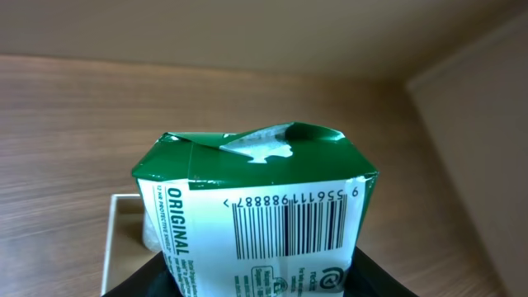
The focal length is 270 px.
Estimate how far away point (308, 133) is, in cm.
7.2
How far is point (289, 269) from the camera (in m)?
0.063
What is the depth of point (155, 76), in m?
0.499
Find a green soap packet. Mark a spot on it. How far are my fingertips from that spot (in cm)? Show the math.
Where the fingertips would meet: at (261, 243), depth ≈ 9.5 cm
Green soap packet: at (256, 195), depth ≈ 5.6 cm
Forward = object depth − fingertip depth = 5.6 − 9.5 = -3.9 cm
Right of the fingertips ≈ -0.1 cm
Down from the fingertips ≈ -2.4 cm
Straight-line distance = √(forward² + right² + down²) = √((-3.9)² + (-0.1)² + (-2.4)²) = 4.6 cm
